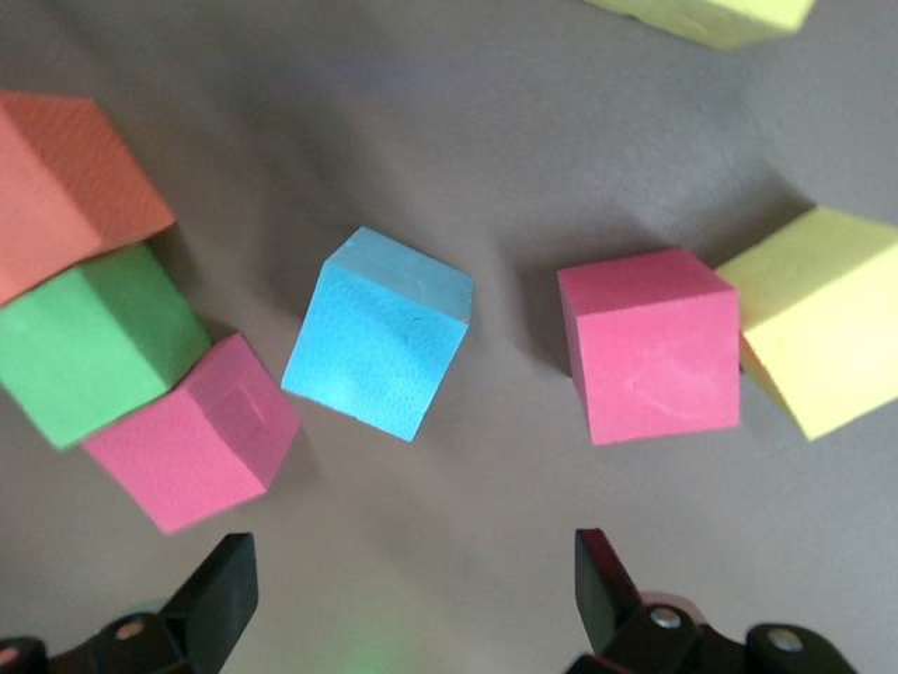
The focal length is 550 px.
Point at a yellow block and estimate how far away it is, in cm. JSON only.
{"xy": [818, 284], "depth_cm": 19.7}
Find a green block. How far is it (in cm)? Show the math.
Location: (101, 337)
Edges: (58, 277), (133, 410)
Apparent size = √((133 - 58)² + (410 - 277)²) = 153 px
Real size ≈ 6.0 cm
Distance = focal length · real size / apparent size = 550 · 6.0 / 153 = 21.6 cm
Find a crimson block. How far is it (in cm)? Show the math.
Location: (204, 450)
Edges: (167, 396), (243, 500)
Apparent size = √((243 - 167)² + (500 - 396)²) = 129 px
Real size ≈ 5.7 cm
Distance = focal length · real size / apparent size = 550 · 5.7 / 129 = 24.3 cm
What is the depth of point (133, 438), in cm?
23.3
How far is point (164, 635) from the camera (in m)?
0.101
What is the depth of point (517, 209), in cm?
24.8
